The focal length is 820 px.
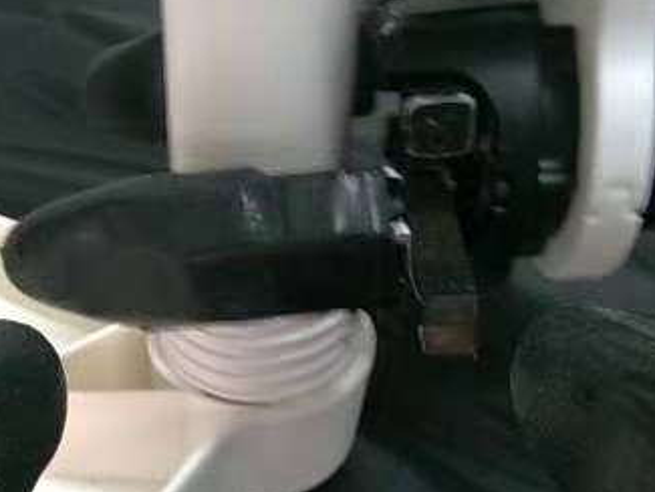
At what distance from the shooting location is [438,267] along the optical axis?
0.14m

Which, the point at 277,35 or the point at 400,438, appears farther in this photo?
the point at 400,438

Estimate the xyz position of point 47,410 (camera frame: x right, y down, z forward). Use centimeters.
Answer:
(-3.2, 1.9, 9.1)

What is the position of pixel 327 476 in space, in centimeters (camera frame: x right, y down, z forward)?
(0.0, 5.5, 19.2)

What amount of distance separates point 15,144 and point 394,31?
193mm

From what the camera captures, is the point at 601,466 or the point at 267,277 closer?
the point at 601,466

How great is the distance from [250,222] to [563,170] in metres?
0.06

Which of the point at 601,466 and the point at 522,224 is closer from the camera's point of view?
the point at 601,466

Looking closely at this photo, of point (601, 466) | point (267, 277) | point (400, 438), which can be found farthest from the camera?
point (400, 438)

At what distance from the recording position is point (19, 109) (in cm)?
31.2

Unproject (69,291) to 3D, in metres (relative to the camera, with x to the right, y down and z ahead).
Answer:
(-0.049, 0.009, 0.151)

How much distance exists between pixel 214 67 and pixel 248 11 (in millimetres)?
12

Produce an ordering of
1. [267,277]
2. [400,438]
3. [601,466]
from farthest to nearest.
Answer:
[400,438] > [267,277] > [601,466]

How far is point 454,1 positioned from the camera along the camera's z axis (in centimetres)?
15.5

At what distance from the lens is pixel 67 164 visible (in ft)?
0.94

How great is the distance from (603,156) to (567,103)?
0.01 metres

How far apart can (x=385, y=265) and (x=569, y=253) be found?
0.131 feet

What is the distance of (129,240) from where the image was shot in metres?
0.14

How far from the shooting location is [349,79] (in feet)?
0.50

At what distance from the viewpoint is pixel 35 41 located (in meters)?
0.36

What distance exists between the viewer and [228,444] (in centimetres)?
17.0

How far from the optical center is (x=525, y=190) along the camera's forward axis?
150 mm
